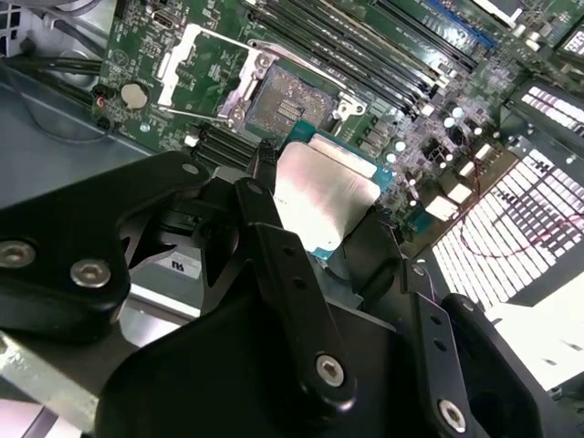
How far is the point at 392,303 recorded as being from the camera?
0.11 meters

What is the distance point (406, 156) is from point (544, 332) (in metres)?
0.35

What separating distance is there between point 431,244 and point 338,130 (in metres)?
0.13

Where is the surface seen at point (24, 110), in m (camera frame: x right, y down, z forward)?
(-0.202, -0.081, 0.271)

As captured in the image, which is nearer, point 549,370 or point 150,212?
point 150,212

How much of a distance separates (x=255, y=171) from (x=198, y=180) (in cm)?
2.9

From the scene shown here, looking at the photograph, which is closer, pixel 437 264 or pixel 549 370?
pixel 437 264

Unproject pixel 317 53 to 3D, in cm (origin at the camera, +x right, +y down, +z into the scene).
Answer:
(1.9, -11.9, 26.3)

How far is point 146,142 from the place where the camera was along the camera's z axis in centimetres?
31.1

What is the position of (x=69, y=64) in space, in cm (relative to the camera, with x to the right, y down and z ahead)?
(-17.5, -12.1, 28.4)

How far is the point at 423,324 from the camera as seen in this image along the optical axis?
88 mm

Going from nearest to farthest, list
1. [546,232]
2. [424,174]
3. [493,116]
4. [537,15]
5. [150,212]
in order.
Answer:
[150,212], [546,232], [537,15], [493,116], [424,174]

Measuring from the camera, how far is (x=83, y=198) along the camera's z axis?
0.07m

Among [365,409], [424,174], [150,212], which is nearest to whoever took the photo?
[365,409]

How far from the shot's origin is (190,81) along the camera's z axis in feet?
0.92

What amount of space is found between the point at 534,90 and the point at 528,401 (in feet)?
0.83

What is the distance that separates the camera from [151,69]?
0.909ft

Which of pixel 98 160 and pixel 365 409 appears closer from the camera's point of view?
pixel 365 409

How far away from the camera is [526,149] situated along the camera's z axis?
0.27m

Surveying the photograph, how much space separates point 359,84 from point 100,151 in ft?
0.68

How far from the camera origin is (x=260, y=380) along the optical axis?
0.06m

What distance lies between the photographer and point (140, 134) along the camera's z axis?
307 mm

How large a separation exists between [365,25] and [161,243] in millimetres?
225
